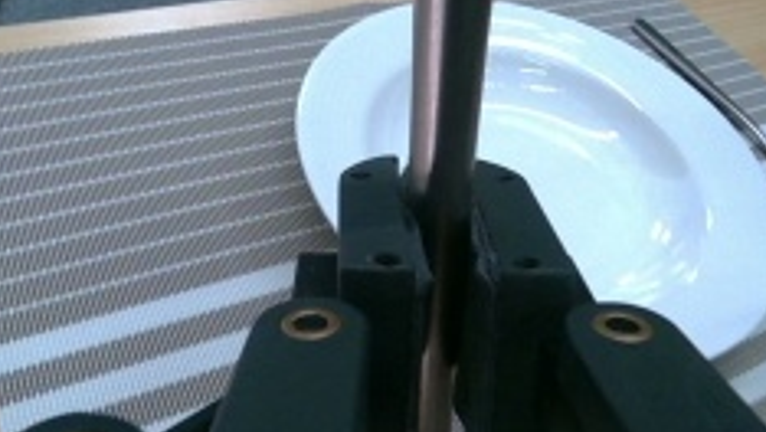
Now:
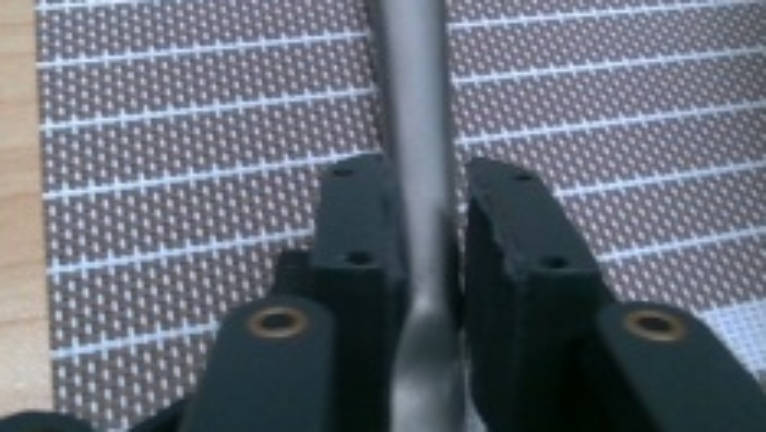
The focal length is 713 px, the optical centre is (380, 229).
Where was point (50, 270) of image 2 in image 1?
out of view
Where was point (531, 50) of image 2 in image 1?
[190, 174]
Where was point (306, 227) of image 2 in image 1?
[85, 259]
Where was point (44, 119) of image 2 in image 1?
out of view
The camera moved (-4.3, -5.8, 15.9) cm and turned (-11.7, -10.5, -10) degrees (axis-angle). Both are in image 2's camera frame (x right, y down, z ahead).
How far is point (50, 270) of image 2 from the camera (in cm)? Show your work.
Same point in image 1: out of view, so can't triangulate
Estimated depth ≈ 10.5 cm
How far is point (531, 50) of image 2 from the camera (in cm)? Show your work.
Same point in image 1: (190, 174)
Lens distortion: small
Corrected for the turn = (190, 174) rotated by (11.7, 10.5, 10) degrees = (345, 6)
Disparity in x = 345 - 531 = -186 px
Pixels from centre = 345 - 380 = -35 px
Depth = (focal length · move right - pixels from centre · move ahead) / disparity = (713 · (-4.3) - (-35) · 15.9) / (-186) = (-3065.9 - (-556.5)) / (-186) = -2509.4 / (-186) = 13.5 cm
